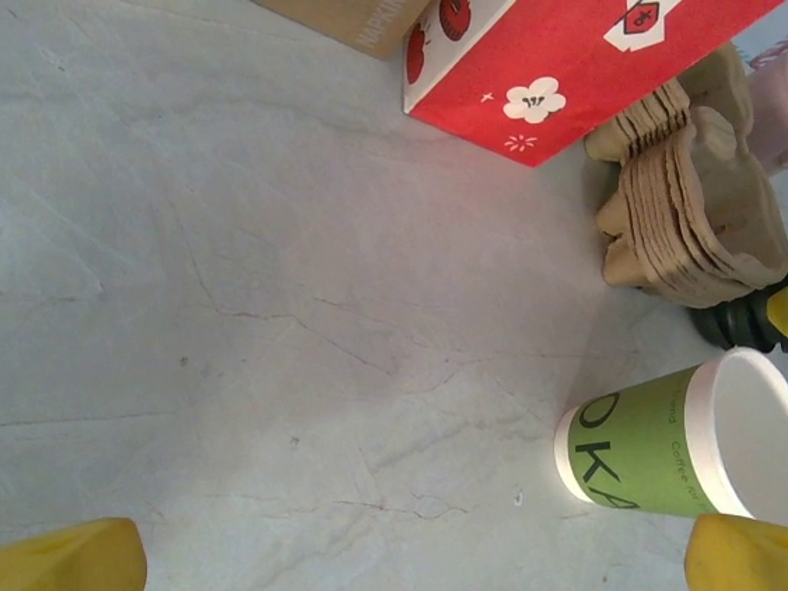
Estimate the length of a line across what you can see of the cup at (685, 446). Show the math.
Real size ~ 7.4 cm
Endpoints: (678, 515), (694, 367)
Size in the image = sqrt((694 - 678)**2 + (515 - 367)**2) = 149 px
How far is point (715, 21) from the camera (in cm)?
27.0
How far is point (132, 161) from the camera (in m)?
0.247
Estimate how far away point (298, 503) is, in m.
0.249
